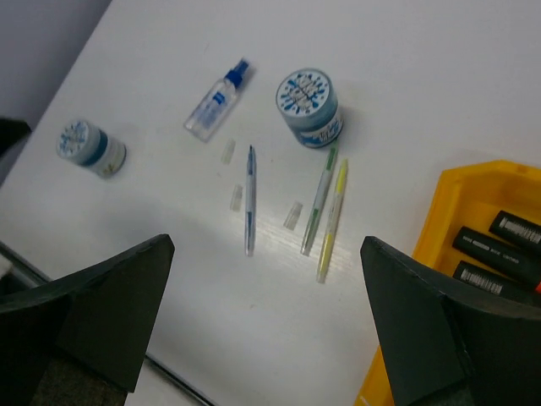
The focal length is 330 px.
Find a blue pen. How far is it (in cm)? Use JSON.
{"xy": [250, 167], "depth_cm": 43.2}
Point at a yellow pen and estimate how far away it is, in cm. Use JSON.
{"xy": [325, 254], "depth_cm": 36.4}
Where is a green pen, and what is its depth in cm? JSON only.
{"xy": [325, 179], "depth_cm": 38.8}
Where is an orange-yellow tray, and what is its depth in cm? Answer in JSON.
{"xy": [470, 194], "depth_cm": 32.0}
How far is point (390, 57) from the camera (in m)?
0.414
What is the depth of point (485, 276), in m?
0.295
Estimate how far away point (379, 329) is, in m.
0.125
